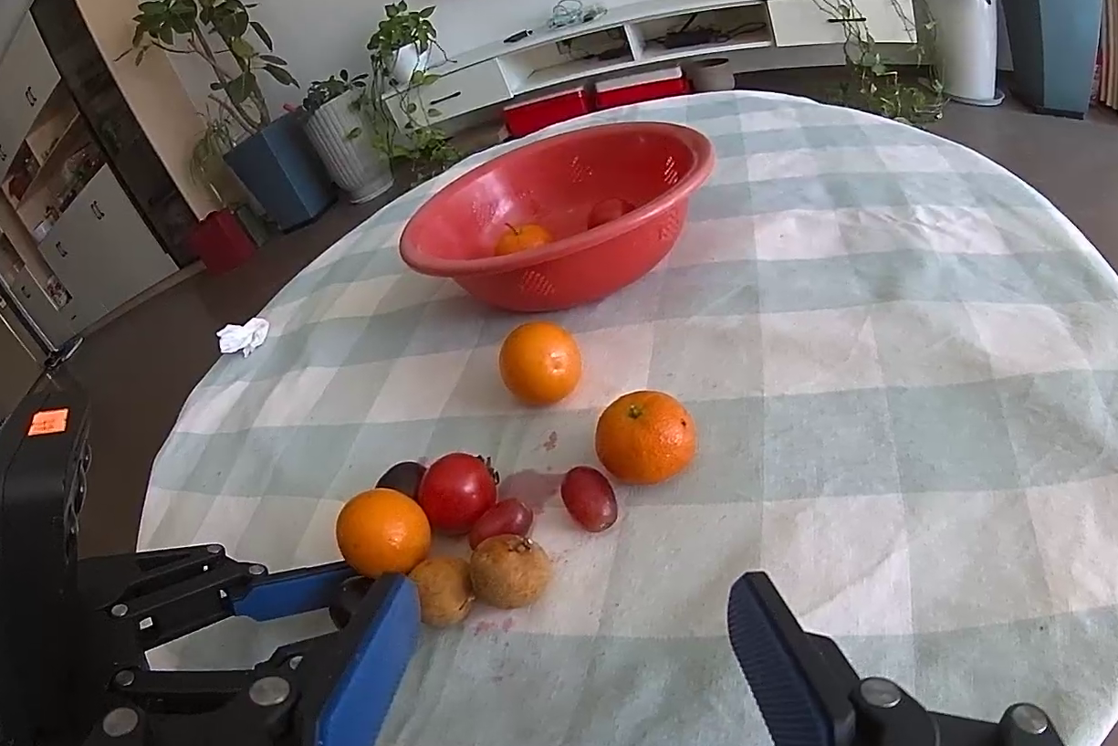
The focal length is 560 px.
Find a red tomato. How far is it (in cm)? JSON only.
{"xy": [458, 485], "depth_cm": 21.8}
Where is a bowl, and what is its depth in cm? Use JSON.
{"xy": [549, 183], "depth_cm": 38.5}
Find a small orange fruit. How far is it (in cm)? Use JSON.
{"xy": [382, 530], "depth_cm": 19.6}
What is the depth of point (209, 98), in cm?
201.7
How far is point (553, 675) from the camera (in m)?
0.177
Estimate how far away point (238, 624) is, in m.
0.232
